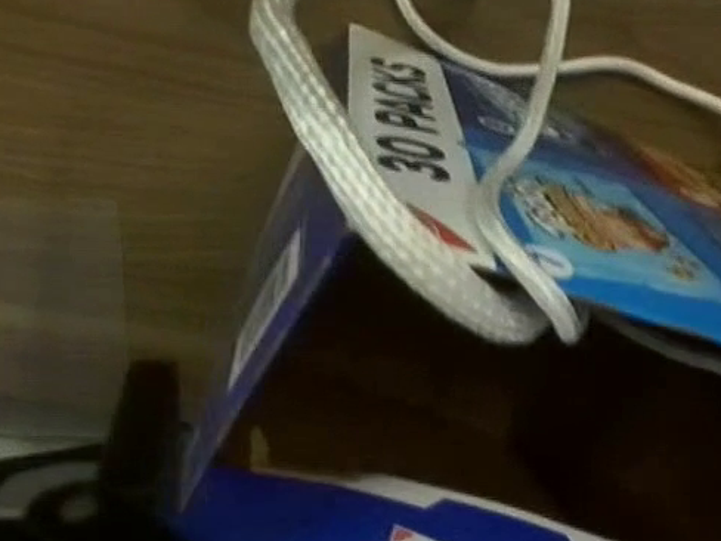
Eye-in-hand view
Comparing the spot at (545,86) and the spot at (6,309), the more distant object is the spot at (6,309).
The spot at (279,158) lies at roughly 515mm from the camera.
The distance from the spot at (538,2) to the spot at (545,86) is 58mm.
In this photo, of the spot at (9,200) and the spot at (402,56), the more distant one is the spot at (9,200).
